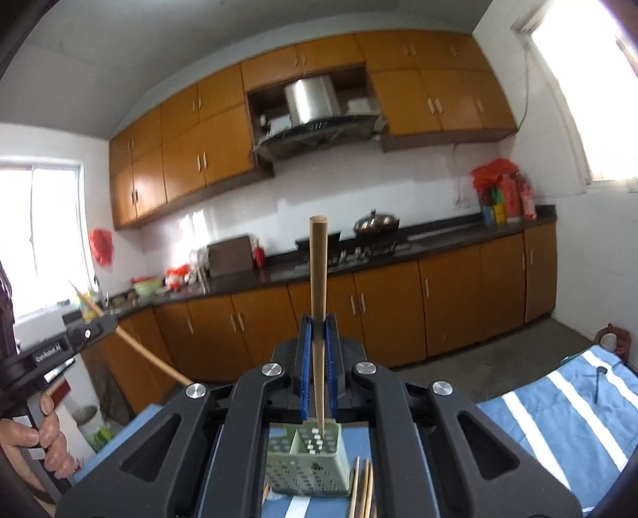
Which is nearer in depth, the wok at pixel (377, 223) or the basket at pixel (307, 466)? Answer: The basket
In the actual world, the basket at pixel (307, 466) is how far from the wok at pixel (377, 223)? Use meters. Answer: 1.422m
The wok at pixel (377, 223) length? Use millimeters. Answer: 296mm
